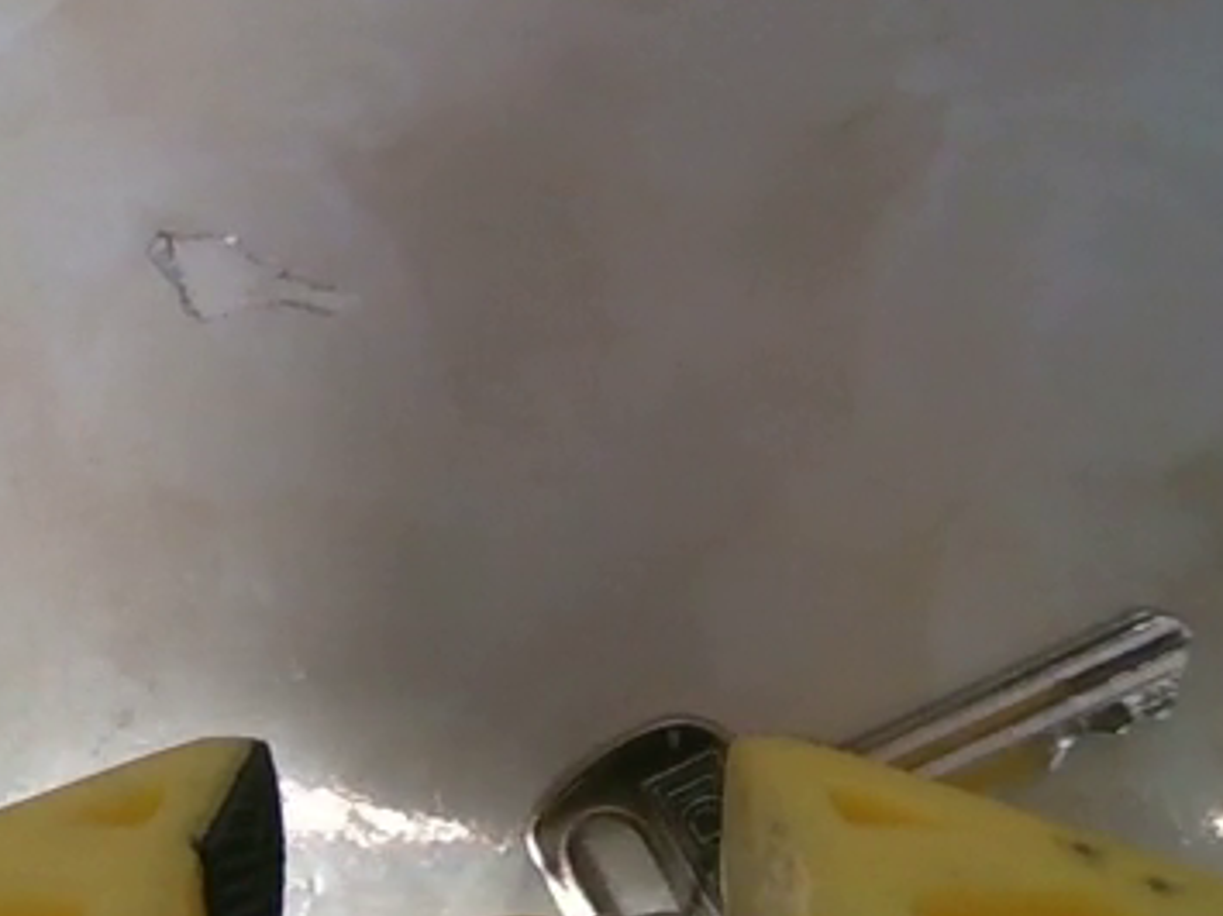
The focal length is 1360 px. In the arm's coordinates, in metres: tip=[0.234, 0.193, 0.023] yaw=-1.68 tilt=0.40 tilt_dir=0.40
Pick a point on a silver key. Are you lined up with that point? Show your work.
Silver key: pixel (670, 845)
Where the gripper would land: (538, 711)
Gap right in the picture ≈ 0.011 m
Gap up in the picture ≈ -0.011 m
Picture right, in the arm's axes = (cos(yaw), sin(yaw)) = (cos(-1.68), sin(-1.68)) = (-0.109, -0.994)
Picture up, in the arm's axes = (-sin(yaw), cos(yaw)) = (0.994, -0.109)
Move = gap right · picture right + gap up · picture up = 0.011 · (-0.109, -0.994) + (-0.011) · (0.994, -0.109) = (-0.012, -0.010) m
Goal = tip + move = (0.234, 0.193) + (-0.012, -0.010) = (0.222, 0.183) m
Distance to move = √((-0.012)² + (-0.010)²) = 0.016 m
Lined up (within 0.02 m)? 0.016 < 0.02, so yes
